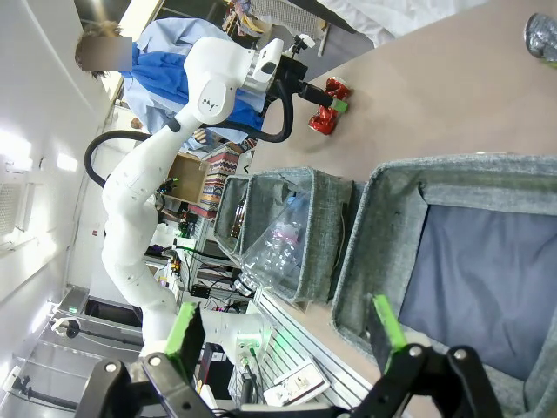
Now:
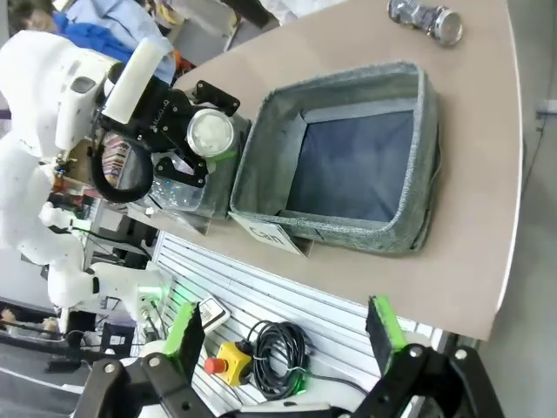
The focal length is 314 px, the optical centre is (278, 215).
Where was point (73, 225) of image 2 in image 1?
[177, 244]
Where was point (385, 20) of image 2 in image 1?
[517, 49]
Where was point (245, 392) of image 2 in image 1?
out of view
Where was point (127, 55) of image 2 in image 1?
hidden
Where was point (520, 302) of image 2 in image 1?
out of view
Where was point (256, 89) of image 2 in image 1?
[358, 135]
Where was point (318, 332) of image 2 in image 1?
out of view
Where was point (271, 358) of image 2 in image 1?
out of view
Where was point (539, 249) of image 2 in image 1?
out of view
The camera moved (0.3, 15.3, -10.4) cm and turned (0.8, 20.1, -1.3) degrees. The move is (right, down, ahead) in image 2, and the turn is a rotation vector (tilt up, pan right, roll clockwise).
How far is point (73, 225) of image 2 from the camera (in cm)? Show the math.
Match in image 1: (177, 244)
Lens distortion: too large to triangulate
Estimated depth ≈ 214.0 cm
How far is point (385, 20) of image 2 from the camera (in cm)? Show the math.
Match in image 1: (517, 49)
Lens distortion: too large to triangulate
Estimated depth ≈ 47.3 cm
